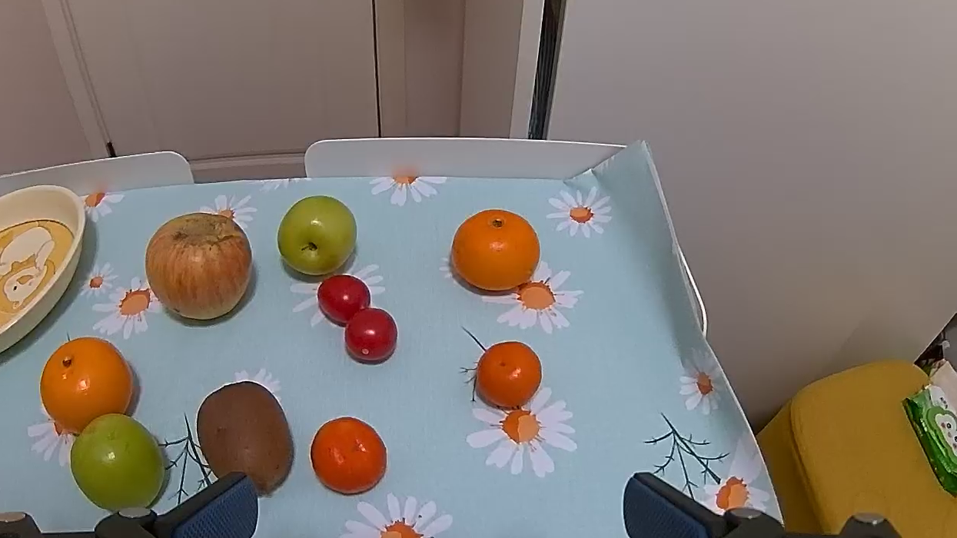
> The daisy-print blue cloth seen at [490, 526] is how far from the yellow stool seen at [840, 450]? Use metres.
roughly 0.676m
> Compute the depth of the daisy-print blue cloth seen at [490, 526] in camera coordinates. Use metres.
roughly 0.286m
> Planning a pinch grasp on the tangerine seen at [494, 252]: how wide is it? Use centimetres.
roughly 5.8cm
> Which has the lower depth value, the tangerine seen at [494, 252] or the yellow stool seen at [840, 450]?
the tangerine
